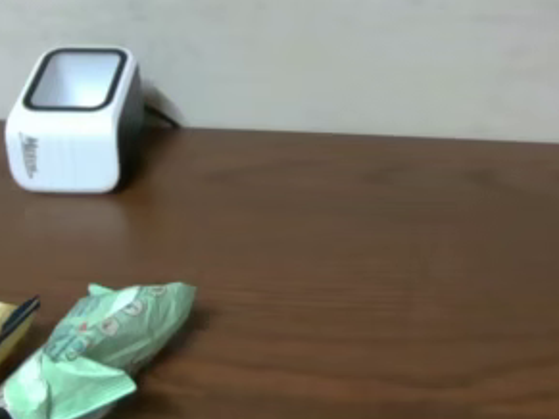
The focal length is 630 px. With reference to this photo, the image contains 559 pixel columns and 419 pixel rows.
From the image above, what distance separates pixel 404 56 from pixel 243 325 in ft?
0.995

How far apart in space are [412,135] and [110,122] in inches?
10.76

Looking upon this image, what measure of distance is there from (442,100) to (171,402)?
0.376m

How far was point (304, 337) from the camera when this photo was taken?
13.95 inches

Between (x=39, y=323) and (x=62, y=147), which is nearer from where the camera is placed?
(x=39, y=323)

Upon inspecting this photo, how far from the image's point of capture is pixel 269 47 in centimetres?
56.4

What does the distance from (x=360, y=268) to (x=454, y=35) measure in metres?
0.244

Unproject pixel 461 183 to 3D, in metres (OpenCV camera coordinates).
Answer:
(0.152, -0.022, 0.508)

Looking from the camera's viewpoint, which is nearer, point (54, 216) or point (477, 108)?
point (54, 216)

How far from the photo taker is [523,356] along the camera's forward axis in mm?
335

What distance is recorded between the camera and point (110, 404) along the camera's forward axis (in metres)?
0.273

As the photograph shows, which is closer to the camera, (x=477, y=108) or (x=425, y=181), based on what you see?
(x=425, y=181)

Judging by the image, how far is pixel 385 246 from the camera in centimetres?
43.2

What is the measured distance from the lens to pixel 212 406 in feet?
1.028

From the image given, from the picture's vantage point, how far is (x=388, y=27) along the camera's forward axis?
53.8 cm

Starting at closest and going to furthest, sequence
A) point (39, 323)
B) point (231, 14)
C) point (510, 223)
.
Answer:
point (39, 323), point (510, 223), point (231, 14)

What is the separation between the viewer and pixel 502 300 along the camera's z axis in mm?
377

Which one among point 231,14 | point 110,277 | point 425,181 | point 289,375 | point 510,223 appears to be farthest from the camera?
point 231,14

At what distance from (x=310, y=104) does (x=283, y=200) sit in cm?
13.5

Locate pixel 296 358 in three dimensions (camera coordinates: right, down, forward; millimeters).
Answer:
(10, 82, 341)

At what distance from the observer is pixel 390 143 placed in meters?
0.579

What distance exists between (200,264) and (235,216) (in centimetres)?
6.5

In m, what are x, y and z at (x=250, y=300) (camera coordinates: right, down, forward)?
(-0.017, 0.056, 0.386)
